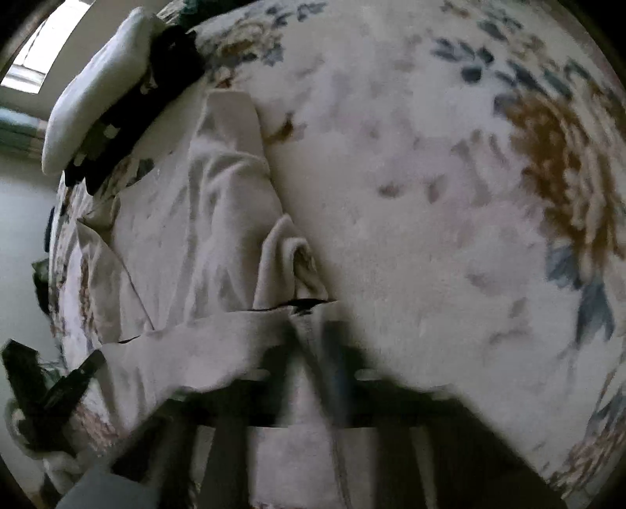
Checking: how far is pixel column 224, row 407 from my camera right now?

6.1 cm

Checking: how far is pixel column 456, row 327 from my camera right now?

11.4 cm

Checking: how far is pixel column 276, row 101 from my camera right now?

17.3 cm

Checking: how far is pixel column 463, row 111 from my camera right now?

11.9 cm

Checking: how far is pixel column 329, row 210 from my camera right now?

14.8 cm

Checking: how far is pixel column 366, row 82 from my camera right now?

14.6 cm

